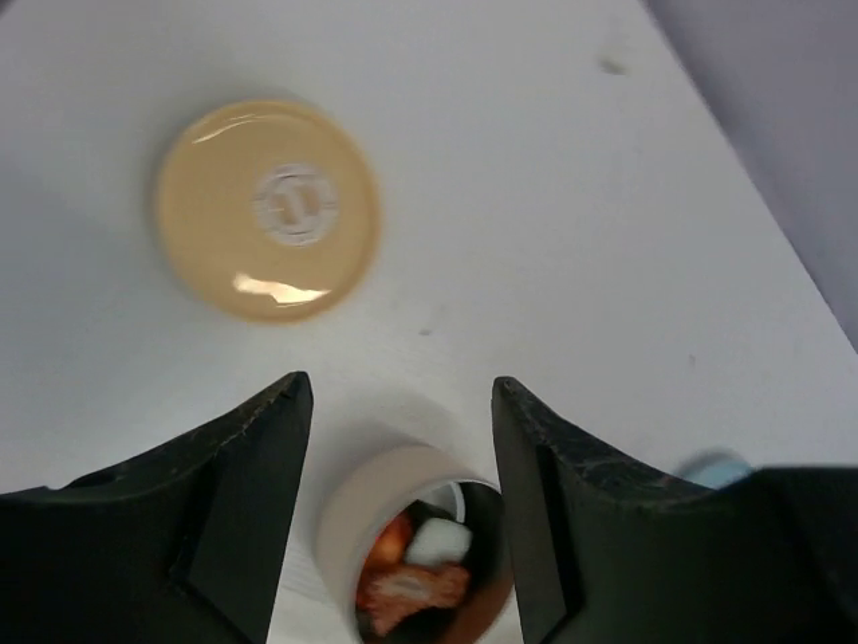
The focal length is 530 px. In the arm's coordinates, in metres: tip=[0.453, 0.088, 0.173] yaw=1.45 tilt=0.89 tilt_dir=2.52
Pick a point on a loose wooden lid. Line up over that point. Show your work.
Loose wooden lid: at (268, 208)
Going straight down, the gripper lands at: (264, 325)
Error right in the picture: about 0.003 m
Error up in the picture: about 0.062 m
Picture right, in the arm's axes = (cos(yaw), sin(yaw)) = (cos(1.45), sin(1.45)) = (0.121, 0.993)
Picture up, in the arm's axes = (-sin(yaw), cos(yaw)) = (-0.993, 0.121)
Move = error right * picture right + error up * picture up = 0.003 * (0.121, 0.993) + 0.062 * (-0.993, 0.121) = (-0.061, 0.010) m
Target = tip + move = (0.453, 0.088) + (-0.061, 0.010) = (0.392, 0.098) m
Length of the move = sqrt((-0.061)^2 + 0.010^2) = 0.062 m
Lined up already (within 0.02 m)? 0.062 >= 0.02, so no
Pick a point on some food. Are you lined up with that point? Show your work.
Food: at (428, 560)
Going straight down, the gripper lands at: (264, 325)
Error right in the picture: about 0.086 m
Error up in the picture: about -0.146 m
Picture right, in the arm's axes = (cos(yaw), sin(yaw)) = (cos(1.45), sin(1.45)) = (0.121, 0.993)
Picture up, in the arm's axes = (-sin(yaw), cos(yaw)) = (-0.993, 0.121)
Move = error right * picture right + error up * picture up = 0.086 * (0.121, 0.993) + (-0.146) * (-0.993, 0.121) = (0.155, 0.068) m
Target = tip + move = (0.453, 0.088) + (0.155, 0.068) = (0.608, 0.156) m
Length of the move = sqrt(0.155^2 + 0.068^2) = 0.169 m
Lined up (within 0.02 m)? 0.169 >= 0.02, so no
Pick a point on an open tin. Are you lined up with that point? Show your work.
Open tin: at (351, 507)
Going straight down, the gripper lands at: (264, 325)
Error right in the picture: about 0.047 m
Error up in the picture: about -0.113 m
Picture right, in the arm's axes = (cos(yaw), sin(yaw)) = (cos(1.45), sin(1.45)) = (0.121, 0.993)
Picture up, in the arm's axes = (-sin(yaw), cos(yaw)) = (-0.993, 0.121)
Move = error right * picture right + error up * picture up = 0.047 * (0.121, 0.993) + (-0.113) * (-0.993, 0.121) = (0.118, 0.033) m
Target = tip + move = (0.453, 0.088) + (0.118, 0.033) = (0.571, 0.121) m
Length of the move = sqrt(0.118^2 + 0.033^2) = 0.123 m
Lined up (within 0.02 m)? 0.123 >= 0.02, so no
